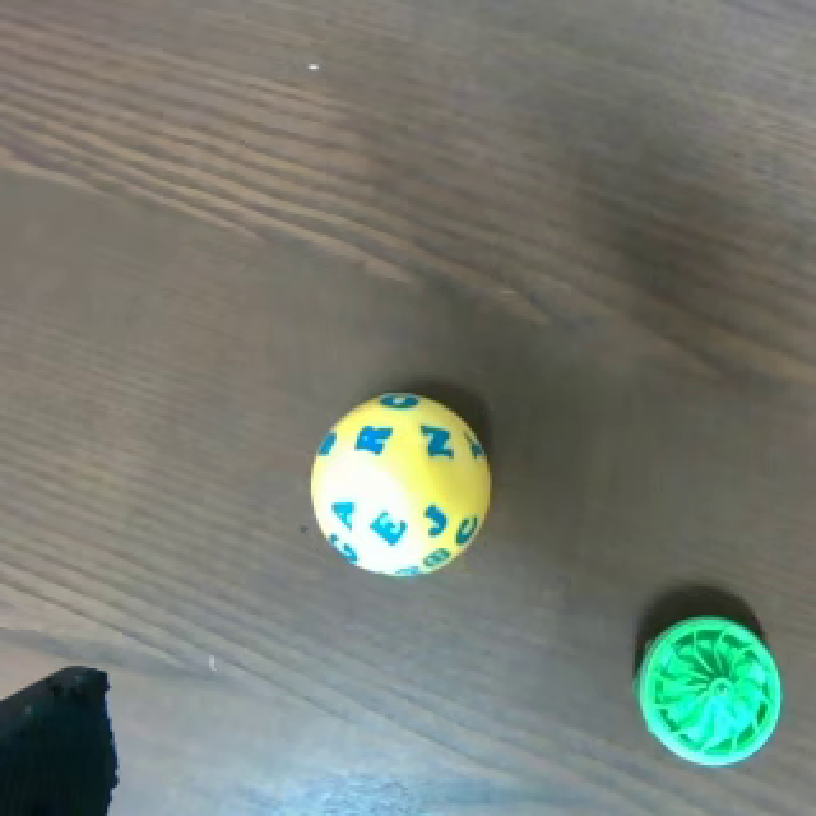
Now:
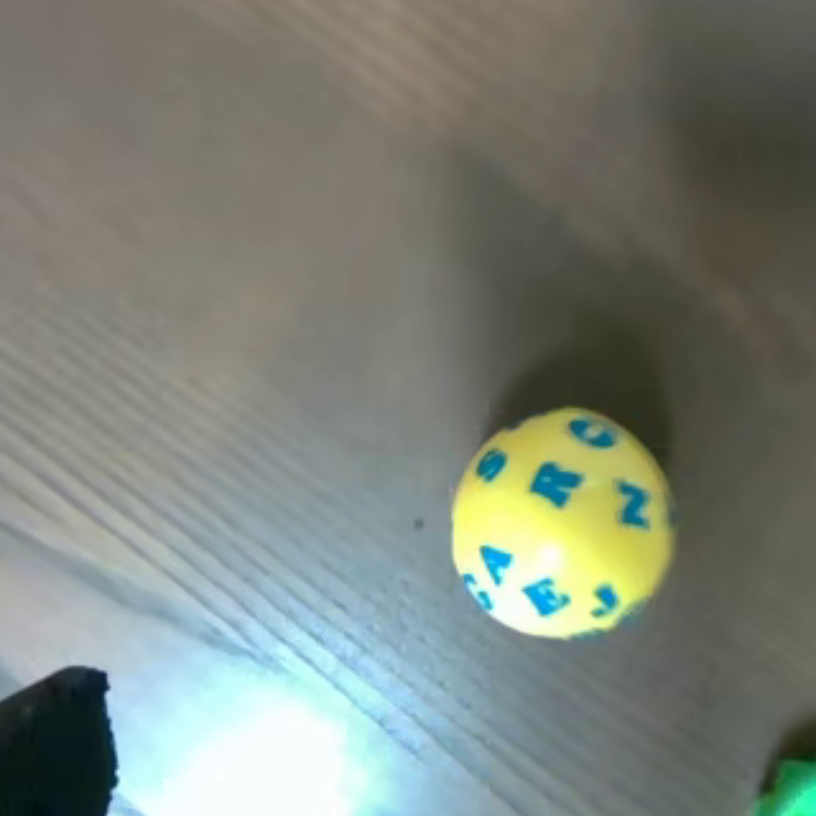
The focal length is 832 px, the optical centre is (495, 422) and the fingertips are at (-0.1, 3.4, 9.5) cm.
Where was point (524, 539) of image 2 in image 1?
[359, 486]
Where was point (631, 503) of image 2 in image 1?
[435, 440]
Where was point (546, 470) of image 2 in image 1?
[365, 431]
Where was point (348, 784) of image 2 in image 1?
[291, 759]
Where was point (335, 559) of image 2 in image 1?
[240, 574]
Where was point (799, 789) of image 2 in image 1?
[652, 649]
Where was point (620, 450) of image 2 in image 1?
[424, 408]
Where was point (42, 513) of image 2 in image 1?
out of view
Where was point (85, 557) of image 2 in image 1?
[32, 628]
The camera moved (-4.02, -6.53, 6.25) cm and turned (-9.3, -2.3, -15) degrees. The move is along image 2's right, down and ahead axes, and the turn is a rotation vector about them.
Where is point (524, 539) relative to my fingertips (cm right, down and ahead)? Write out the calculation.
In image 1: (359, 486)
Lens distortion: small
With the camera's turn undone = (359, 486) rotated by (9.3, 2.3, 15) degrees = (398, 319)
Shift in y = 319 - 539 = -220 px
Pixels from centre = 319 - 422 = -103 px
Depth = (focal length · move down - pixels from centre · move ahead) / shift = (832 · (-6.53) - (-103) · 6.25) / (-220) = (-5432.96 - (-643.75)) / (-220) = -4789.21 / (-220) = 21.8 cm
Right of the camera = (x - centre x) · depth / focal length = (524 - 495) · 21.8 / 832 = 0.8 cm
Down from the camera = (y - centre y) · depth / focal length = (539 - 422) · 21.8 / 832 = 3.1 cm
Offset = (right, down, depth) - fingertips = (0.8, 3.1, 21.8) - (-0.1, 3.4, 9.5) = (0.9, -0.3, 12.3) cm
Would closing now pinch that exact spot? no
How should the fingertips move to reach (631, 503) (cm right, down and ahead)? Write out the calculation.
In image 1: (435, 440)
Lens distortion: small
With the camera's turn undone = (435, 440) rotated by (9.3, 2.3, 15) degrees = (483, 294)
Shift in y = 294 - 503 = -209 px
Pixels from centre = 294 - 422 = -128 px
Depth = (focal length · move down - pixels from centre · move ahead) / shift = (832 · (-6.53) - (-128) · 6.25) / (-209) = (-5432.96 - (-800)) / (-209) = -4632.96 / (-209) = 22.2 cm
Right of the camera = (x - centre x) · depth / focal length = (631 - 495) · 22.2 / 832 = 3.6 cm
Down from the camera = (y - centre y) · depth / focal length = (503 - 422) · 22.2 / 832 = 2.2 cm
Offset = (right, down, depth) - fingertips = (3.6, 2.2, 22.2) - (-0.1, 3.4, 9.5) = (3.7, -1.2, 12.7) cm
Would closing now pinch that exact spot? no
